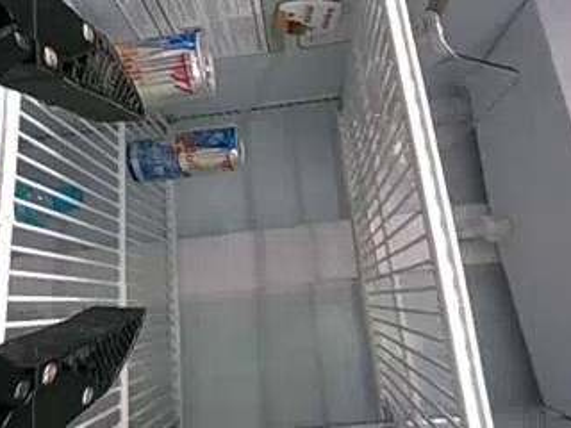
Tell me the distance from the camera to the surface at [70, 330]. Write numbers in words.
fourteen centimetres

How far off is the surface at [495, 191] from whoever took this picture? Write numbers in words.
fifty-four centimetres

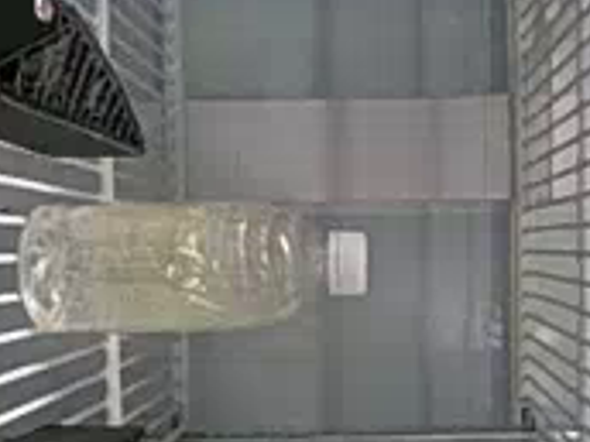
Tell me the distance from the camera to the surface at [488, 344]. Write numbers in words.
sixty centimetres

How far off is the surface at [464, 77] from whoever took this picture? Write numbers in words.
sixty-one centimetres

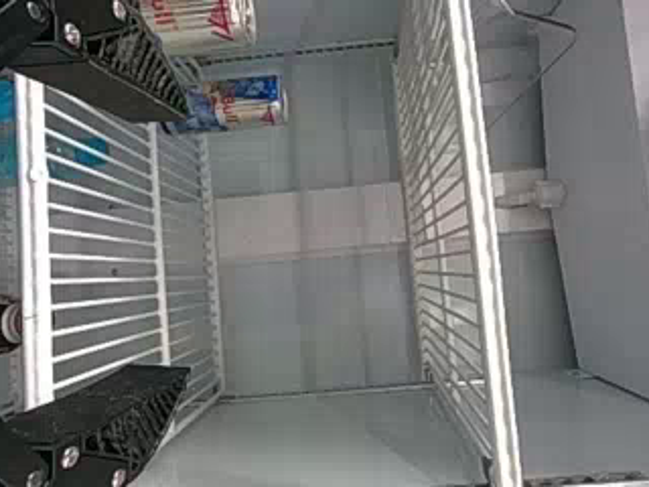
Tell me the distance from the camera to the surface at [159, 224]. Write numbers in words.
forty-five centimetres

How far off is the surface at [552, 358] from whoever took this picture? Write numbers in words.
fifty-seven centimetres

